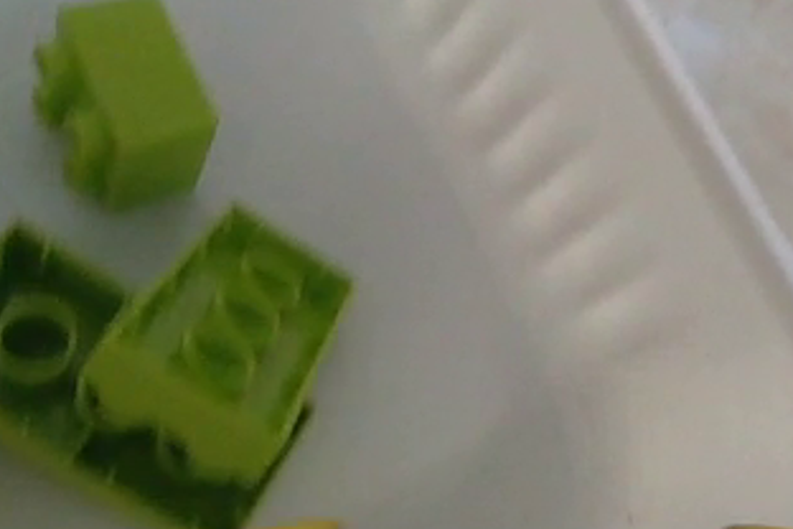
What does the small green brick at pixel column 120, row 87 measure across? Just about 2.6 centimeters.
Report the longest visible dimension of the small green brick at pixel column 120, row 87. I'd put the small green brick at pixel column 120, row 87 at 4.0 centimeters.
